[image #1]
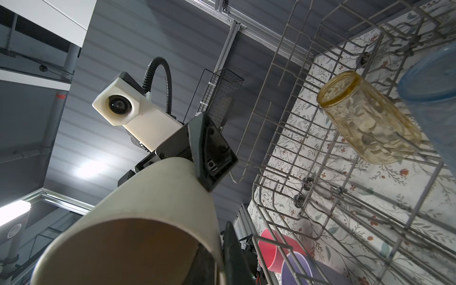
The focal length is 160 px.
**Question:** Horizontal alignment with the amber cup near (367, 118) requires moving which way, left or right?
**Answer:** Right

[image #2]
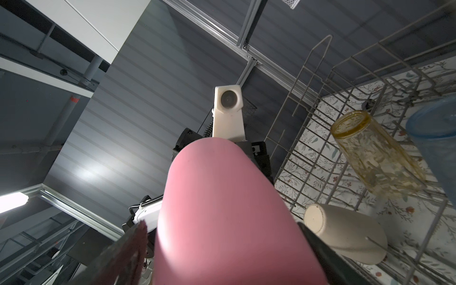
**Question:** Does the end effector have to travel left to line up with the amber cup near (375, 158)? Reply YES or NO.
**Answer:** NO

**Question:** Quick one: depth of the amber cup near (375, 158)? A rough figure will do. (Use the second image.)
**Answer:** ~26 centimeters

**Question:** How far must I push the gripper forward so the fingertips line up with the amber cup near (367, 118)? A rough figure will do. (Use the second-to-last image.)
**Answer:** ~16 centimeters

